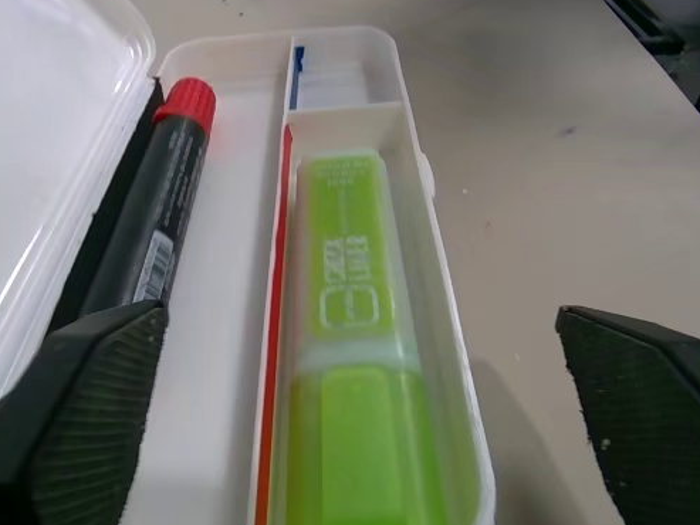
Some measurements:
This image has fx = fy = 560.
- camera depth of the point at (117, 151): 16.1 cm
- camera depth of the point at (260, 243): 15.4 cm
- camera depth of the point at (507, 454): 10.8 cm
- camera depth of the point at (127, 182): 15.1 cm
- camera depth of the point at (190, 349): 12.8 cm
